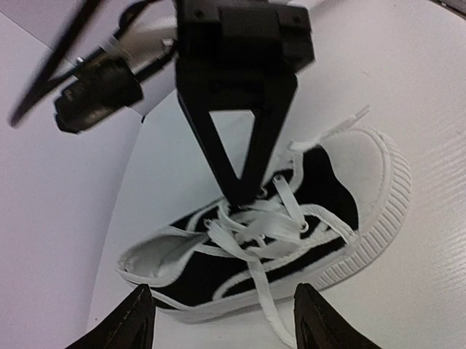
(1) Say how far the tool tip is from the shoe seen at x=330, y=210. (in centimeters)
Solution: About 8.3 centimeters.
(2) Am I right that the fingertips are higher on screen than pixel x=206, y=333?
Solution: Yes.
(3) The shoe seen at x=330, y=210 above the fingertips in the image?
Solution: Yes.
